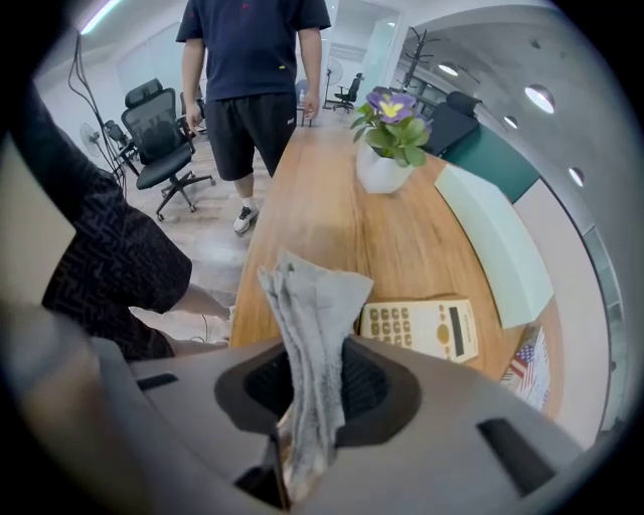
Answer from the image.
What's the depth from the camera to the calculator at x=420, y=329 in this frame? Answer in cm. 12.0
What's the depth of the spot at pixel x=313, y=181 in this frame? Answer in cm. 24.8
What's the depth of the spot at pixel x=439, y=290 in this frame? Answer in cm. 17.1
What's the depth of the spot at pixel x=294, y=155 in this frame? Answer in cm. 29.2
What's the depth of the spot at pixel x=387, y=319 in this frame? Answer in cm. 12.4
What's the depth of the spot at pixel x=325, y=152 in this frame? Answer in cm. 31.2
